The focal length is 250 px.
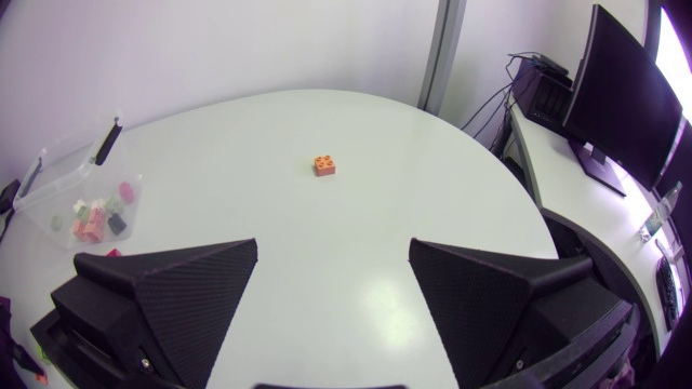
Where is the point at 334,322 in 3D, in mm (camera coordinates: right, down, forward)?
(-2, 176, 273)

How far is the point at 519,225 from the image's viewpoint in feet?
1.25

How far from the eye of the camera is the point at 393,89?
0.86 m

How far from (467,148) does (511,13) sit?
923 mm

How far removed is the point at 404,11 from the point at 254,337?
36.06 inches

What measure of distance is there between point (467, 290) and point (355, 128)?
527mm

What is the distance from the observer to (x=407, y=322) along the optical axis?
0.27m

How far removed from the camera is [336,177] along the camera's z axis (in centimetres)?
44.8

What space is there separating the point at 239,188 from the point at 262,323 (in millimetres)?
241

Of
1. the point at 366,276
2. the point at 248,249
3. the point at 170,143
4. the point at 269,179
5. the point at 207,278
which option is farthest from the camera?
the point at 170,143

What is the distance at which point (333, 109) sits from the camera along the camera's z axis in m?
0.62

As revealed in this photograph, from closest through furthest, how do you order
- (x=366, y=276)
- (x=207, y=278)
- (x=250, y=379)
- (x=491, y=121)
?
(x=207, y=278)
(x=250, y=379)
(x=366, y=276)
(x=491, y=121)

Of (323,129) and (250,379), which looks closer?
(250,379)

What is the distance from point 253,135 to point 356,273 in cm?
37.8

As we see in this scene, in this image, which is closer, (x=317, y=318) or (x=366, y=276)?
(x=317, y=318)

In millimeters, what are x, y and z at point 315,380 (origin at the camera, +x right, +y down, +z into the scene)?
(-25, 232, 217)

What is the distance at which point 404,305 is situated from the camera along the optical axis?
0.29 m

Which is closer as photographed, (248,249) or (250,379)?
(248,249)

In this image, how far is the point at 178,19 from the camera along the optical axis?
1.446ft

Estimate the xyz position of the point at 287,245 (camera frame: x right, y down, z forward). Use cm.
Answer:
(-7.2, 9.3, 34.7)

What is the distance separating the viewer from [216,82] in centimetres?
61.8

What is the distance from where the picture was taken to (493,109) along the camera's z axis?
1143 mm

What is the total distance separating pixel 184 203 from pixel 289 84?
1.613ft
